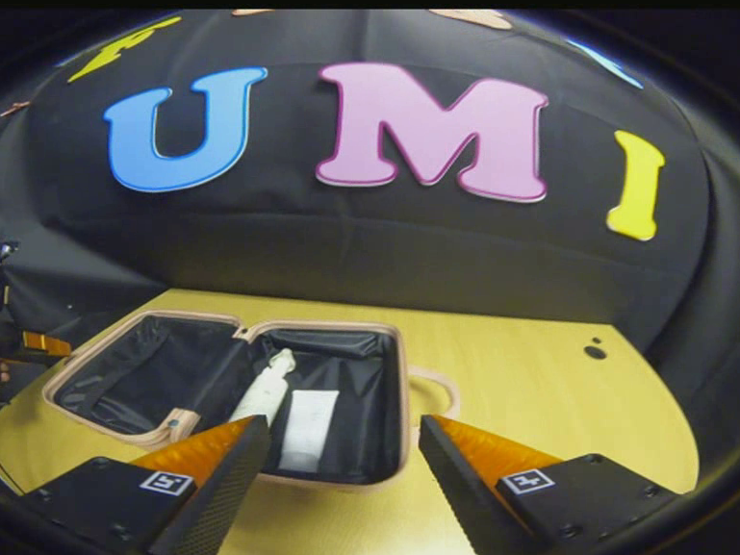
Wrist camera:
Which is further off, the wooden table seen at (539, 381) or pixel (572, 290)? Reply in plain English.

My answer is pixel (572, 290).

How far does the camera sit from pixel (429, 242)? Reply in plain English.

Close to 49.5 cm.

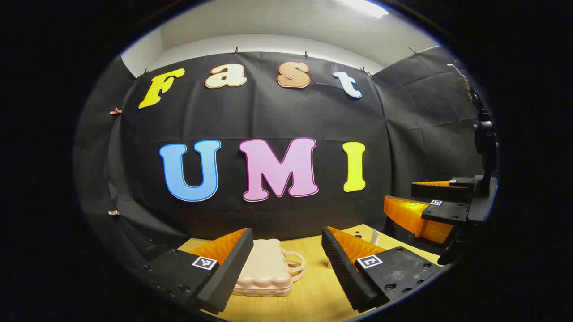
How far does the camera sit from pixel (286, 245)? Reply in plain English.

Close to 67.4 cm.

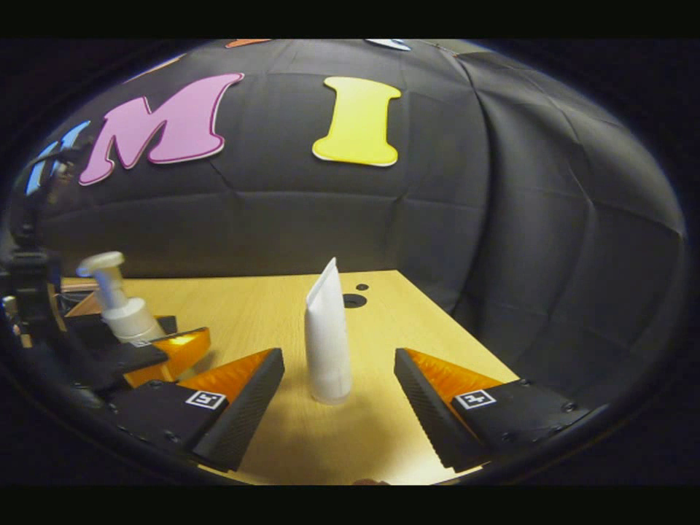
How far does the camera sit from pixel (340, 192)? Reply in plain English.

Close to 39.7 cm.

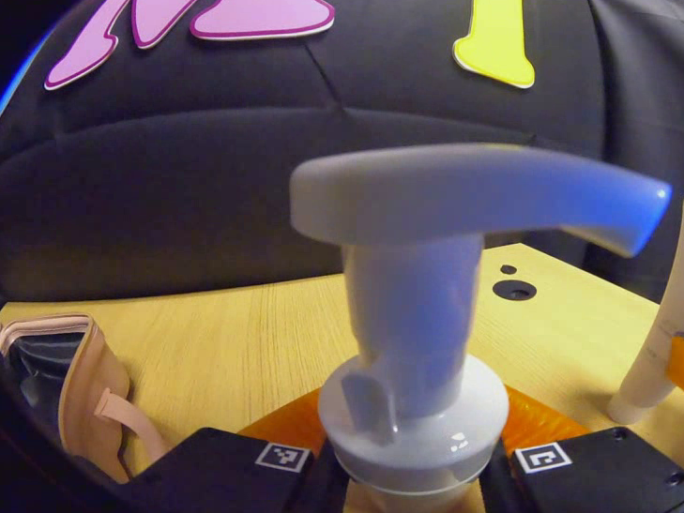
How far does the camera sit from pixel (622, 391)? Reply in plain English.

Close to 12.0 cm.

